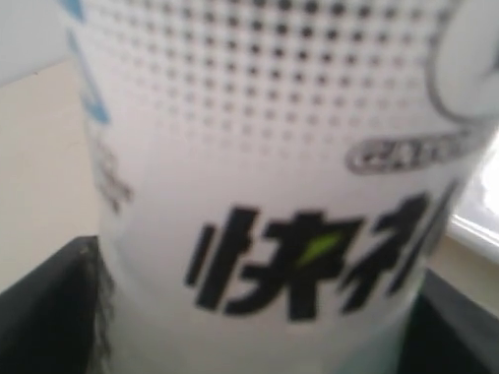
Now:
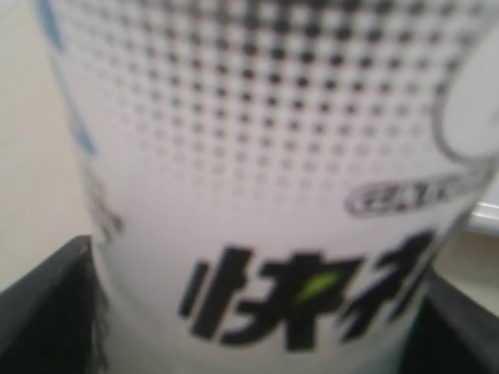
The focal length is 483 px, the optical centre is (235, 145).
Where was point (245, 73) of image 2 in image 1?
moved
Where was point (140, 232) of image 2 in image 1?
moved
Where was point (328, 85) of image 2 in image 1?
moved
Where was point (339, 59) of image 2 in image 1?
moved
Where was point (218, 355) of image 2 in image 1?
moved
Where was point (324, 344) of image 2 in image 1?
moved
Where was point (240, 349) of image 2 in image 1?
moved
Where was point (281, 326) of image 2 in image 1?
moved
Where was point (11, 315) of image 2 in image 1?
on the gripper
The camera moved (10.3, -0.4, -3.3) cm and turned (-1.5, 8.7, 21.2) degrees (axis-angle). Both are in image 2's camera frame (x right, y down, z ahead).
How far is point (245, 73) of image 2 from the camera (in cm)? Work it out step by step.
Match in image 1: it moved, so can't triangulate
Depth by eye ≈ 4.8 cm
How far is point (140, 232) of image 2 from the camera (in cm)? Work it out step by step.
Match in image 1: it moved, so can't triangulate
Depth by eye ≈ 6.3 cm
